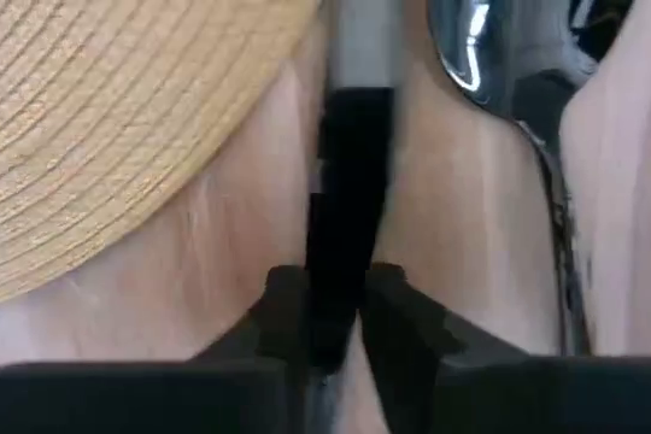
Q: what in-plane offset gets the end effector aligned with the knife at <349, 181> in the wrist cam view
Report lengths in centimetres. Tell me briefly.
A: Just 0.2 centimeters to the right and 3.1 centimeters up.
